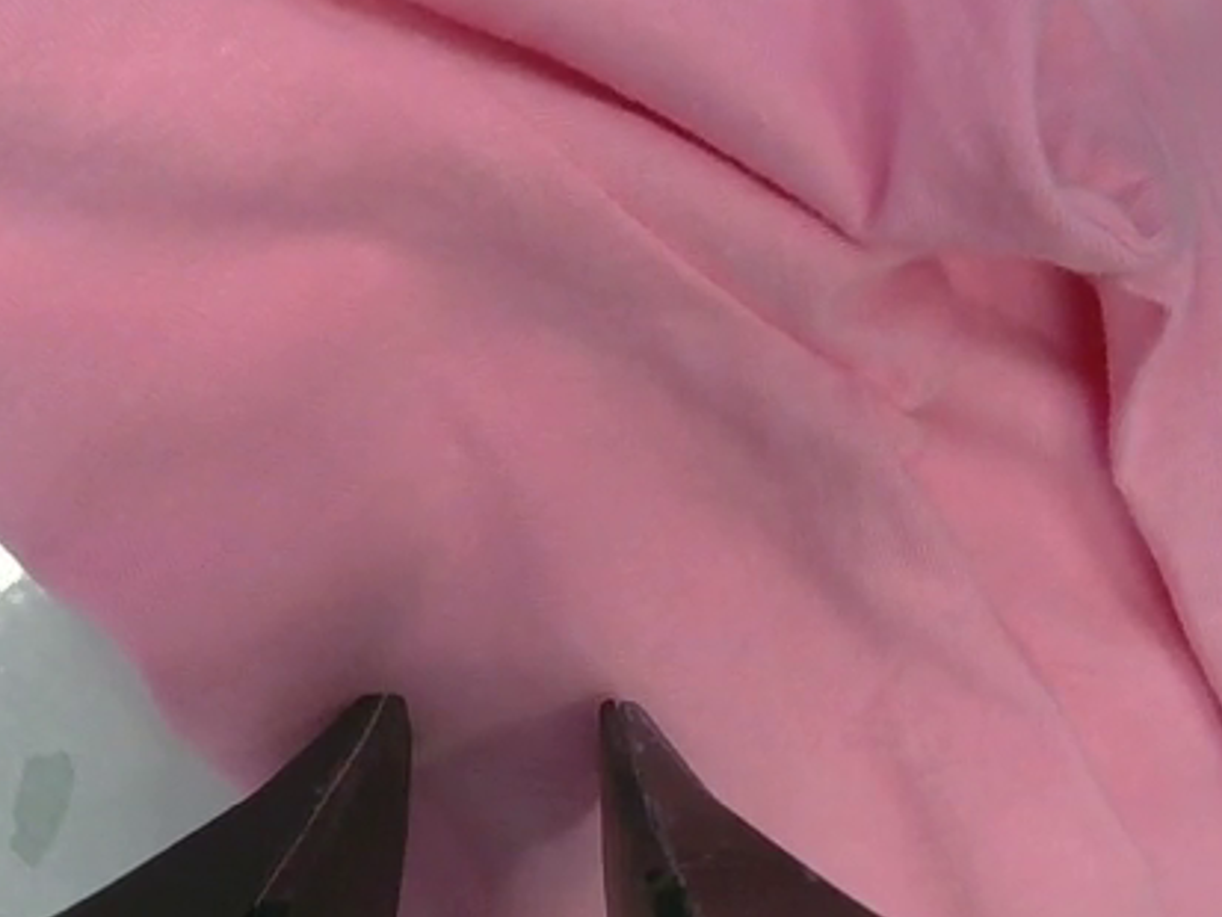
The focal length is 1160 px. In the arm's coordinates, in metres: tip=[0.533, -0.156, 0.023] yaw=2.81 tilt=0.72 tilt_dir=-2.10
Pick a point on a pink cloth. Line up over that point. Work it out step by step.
Pink cloth: pixel (844, 285)
Spot straight below the gripper: (496, 712)
Offset right in the image ≈ 0.044 m
Offset up in the image ≈ 0.055 m
Image right, in the arm's axes = (cos(yaw), sin(yaw)) = (cos(2.81), sin(2.81)) = (-0.946, 0.326)
Image up, in the arm's axes = (-sin(yaw), cos(yaw)) = (-0.326, -0.946)
Move = offset right × image right + offset up × image up = 0.044 × (-0.946, 0.326) + 0.055 × (-0.326, -0.946) = (-0.060, -0.038) m
Target = tip + move = (0.533, -0.156) + (-0.060, -0.038) = (0.473, -0.194) m
Distance to move = √((-0.060)² + (-0.038)²) = 0.071 m
Lined up already (within 0.02 m)? 0.071 ≥ 0.02, so no
